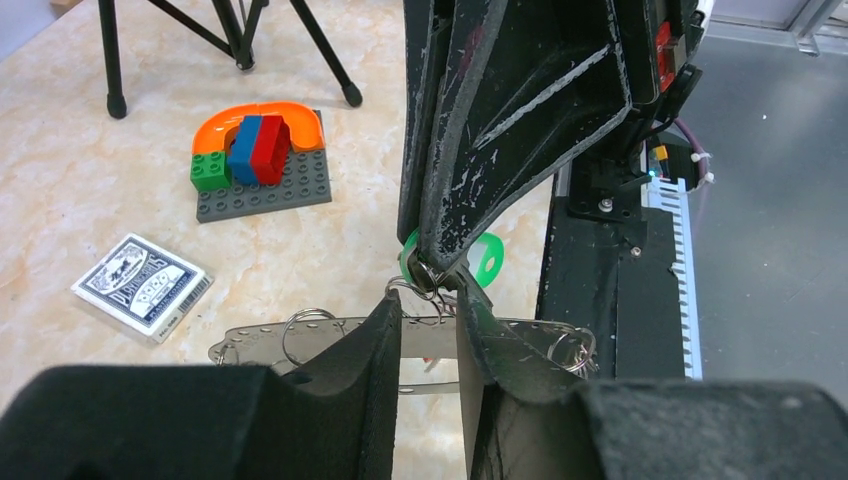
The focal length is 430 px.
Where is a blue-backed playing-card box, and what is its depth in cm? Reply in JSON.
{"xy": [142, 285], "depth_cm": 35.4}
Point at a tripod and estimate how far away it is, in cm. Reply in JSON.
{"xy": [234, 47], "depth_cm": 50.4}
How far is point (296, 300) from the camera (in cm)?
37.0
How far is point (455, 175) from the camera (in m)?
0.12
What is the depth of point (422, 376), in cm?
33.7
